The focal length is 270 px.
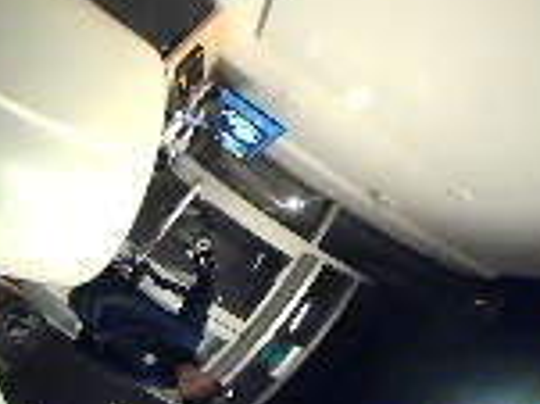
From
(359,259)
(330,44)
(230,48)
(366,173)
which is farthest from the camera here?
(359,259)

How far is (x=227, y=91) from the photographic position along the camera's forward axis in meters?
1.141

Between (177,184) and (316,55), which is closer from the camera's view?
(316,55)

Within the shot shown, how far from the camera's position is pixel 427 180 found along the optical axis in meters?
1.187

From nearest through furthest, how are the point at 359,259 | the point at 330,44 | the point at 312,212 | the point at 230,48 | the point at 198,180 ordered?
the point at 330,44
the point at 230,48
the point at 198,180
the point at 312,212
the point at 359,259

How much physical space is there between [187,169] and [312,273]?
1.222m

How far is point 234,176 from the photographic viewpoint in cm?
231.5

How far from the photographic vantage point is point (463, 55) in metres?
0.517

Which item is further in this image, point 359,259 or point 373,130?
point 359,259

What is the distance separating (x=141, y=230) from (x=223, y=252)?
111.3cm

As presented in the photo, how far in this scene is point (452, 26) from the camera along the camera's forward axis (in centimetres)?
45.9

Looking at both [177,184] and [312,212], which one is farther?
[312,212]

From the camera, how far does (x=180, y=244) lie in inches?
115.50

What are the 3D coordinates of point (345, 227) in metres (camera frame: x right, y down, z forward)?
(0.657, 0.247, 2.568)

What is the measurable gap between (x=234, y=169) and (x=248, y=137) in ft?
2.678

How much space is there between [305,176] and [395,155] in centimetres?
98.0

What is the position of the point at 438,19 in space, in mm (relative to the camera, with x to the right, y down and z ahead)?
(394, -349, 459)

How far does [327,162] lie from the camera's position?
1.580 metres

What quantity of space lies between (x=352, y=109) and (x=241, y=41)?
1.601 feet

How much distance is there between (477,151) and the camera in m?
0.828

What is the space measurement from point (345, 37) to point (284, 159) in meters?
1.295

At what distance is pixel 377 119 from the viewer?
0.938 metres

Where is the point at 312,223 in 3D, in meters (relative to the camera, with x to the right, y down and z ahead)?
(0.359, 0.190, 2.472)
